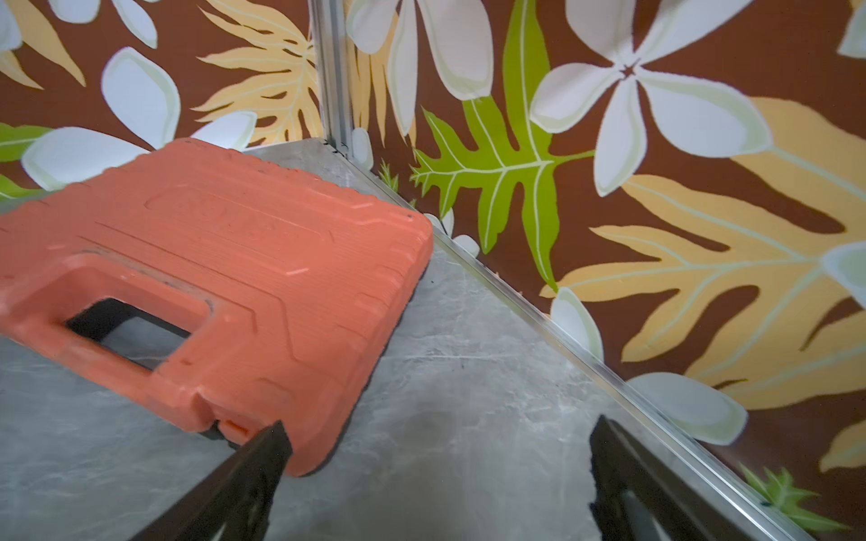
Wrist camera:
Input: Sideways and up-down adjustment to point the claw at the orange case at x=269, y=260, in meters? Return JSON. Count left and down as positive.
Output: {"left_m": 0.112, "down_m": -0.004}
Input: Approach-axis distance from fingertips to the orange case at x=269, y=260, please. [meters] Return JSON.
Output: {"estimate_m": 0.117}
